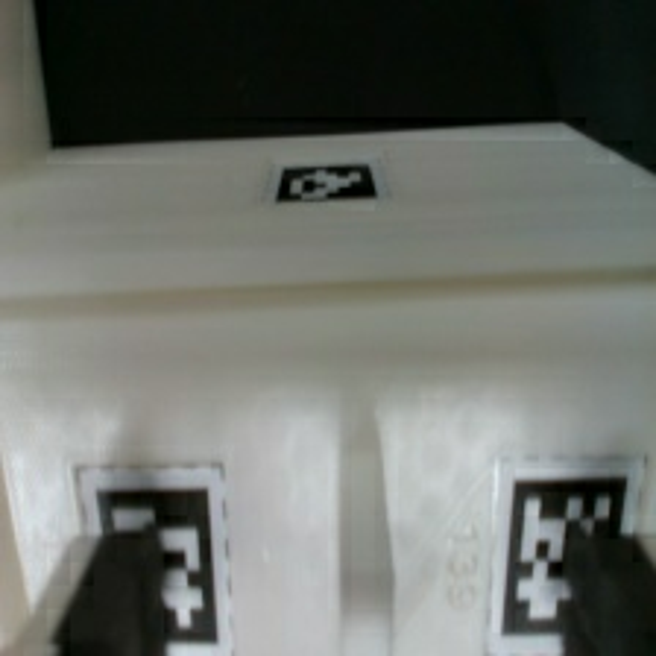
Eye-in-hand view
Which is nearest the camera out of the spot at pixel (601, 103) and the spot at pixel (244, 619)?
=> The spot at pixel (244, 619).
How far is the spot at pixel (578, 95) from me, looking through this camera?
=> 12.4cm.
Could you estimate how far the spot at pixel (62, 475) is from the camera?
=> 7.9cm.
